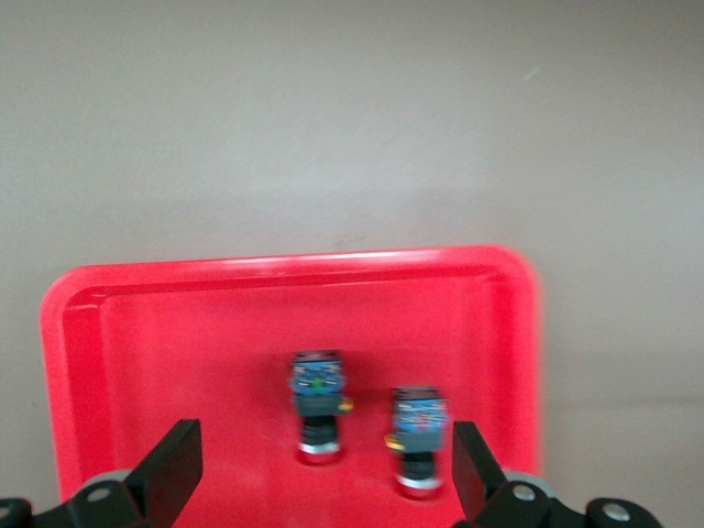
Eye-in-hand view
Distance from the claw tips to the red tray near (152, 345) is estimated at 8 inches.
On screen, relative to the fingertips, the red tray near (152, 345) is higher.
